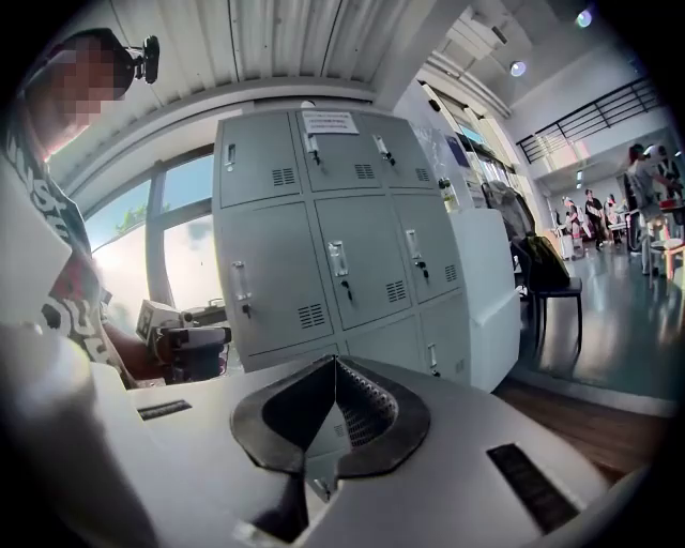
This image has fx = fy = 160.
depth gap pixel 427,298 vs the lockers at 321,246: 84mm
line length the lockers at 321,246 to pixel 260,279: 202mm
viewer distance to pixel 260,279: 431mm
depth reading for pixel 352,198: 516mm
